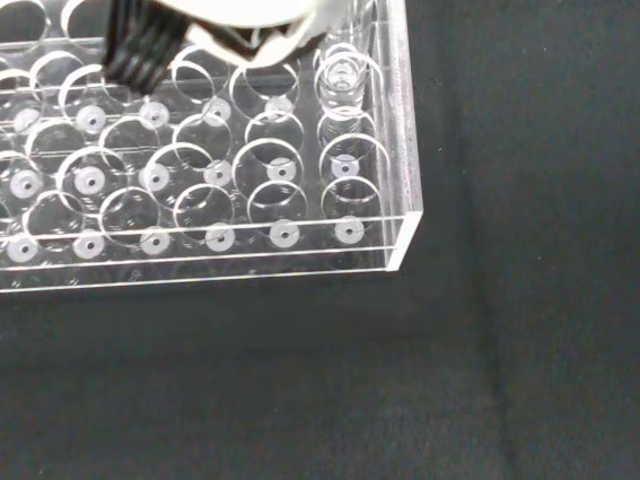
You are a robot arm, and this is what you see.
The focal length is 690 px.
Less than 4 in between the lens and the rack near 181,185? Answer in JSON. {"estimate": false}
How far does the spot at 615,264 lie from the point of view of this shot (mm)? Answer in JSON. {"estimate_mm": 256}
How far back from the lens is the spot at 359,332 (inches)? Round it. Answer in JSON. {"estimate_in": 10}
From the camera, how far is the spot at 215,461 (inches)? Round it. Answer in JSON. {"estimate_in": 9}
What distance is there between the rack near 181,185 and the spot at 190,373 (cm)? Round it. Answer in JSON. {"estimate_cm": 7}
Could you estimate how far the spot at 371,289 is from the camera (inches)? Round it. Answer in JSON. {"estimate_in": 10}
